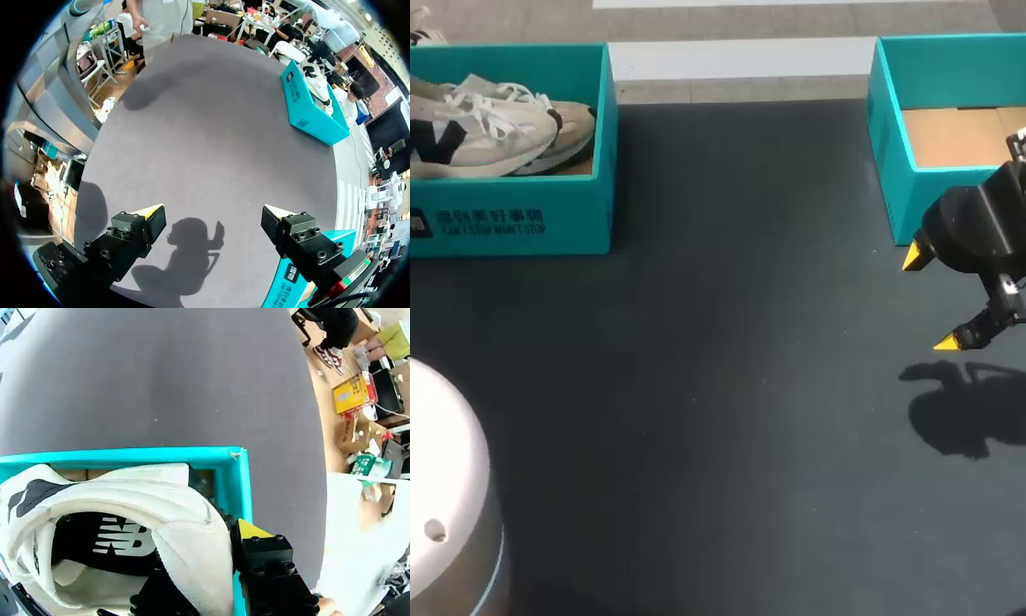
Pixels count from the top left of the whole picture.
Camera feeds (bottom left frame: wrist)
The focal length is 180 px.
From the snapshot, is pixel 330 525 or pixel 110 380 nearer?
pixel 110 380

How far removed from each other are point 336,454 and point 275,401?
1.278m

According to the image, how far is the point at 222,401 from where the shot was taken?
0.926 ft

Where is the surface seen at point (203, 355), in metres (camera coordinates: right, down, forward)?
(-0.006, -0.196, 0.284)

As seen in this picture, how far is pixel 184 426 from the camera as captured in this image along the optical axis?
10.75 inches

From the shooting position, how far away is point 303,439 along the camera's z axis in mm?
297

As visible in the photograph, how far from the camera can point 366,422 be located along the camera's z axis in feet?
3.215

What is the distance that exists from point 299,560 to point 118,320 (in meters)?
0.664

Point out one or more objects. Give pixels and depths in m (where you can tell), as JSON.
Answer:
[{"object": "sneaker", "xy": [128, 498]}, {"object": "shoebox wall", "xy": [239, 474], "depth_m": 0.136}]

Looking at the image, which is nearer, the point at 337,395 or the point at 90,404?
the point at 90,404

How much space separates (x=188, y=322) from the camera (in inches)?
11.24

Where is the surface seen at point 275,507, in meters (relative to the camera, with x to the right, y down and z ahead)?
(0.122, 0.082, 0.283)

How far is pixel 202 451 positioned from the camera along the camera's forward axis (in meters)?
0.132

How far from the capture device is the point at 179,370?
0.909ft

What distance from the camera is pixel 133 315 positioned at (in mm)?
273

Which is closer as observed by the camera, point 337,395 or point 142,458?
point 142,458

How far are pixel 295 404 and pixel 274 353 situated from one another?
126 millimetres

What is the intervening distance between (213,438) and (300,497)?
19.7cm
